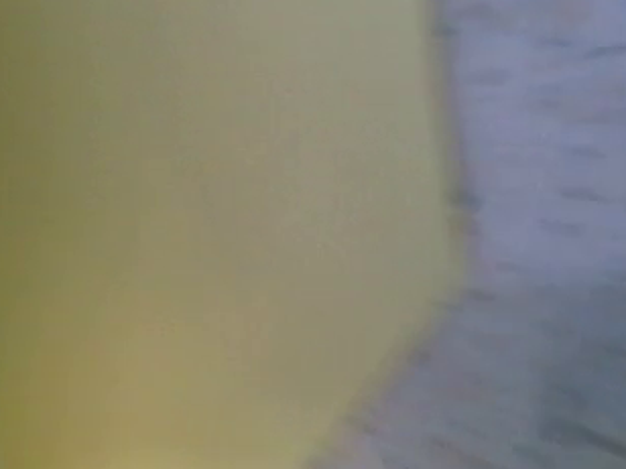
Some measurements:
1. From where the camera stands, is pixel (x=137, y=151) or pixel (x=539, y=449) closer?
Pixel (x=539, y=449)
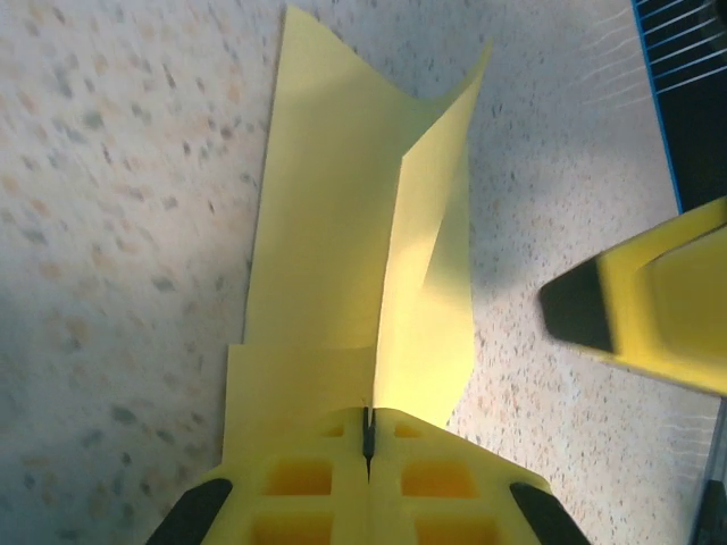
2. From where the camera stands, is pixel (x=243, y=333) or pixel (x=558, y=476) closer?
Pixel (x=243, y=333)
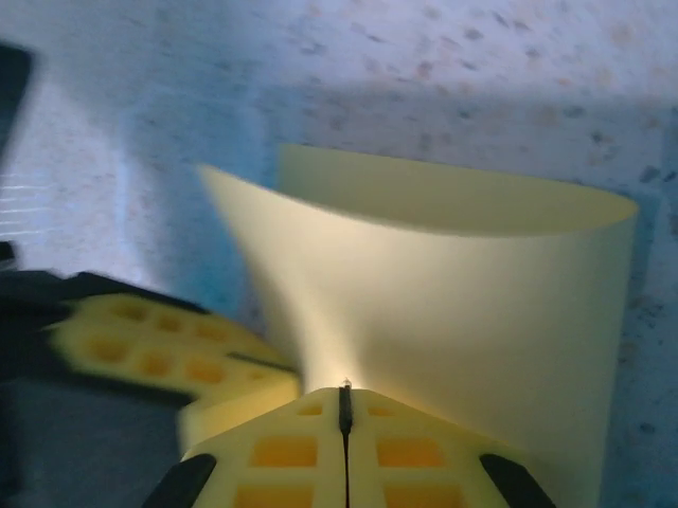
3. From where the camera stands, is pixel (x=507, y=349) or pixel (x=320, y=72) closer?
Pixel (x=507, y=349)
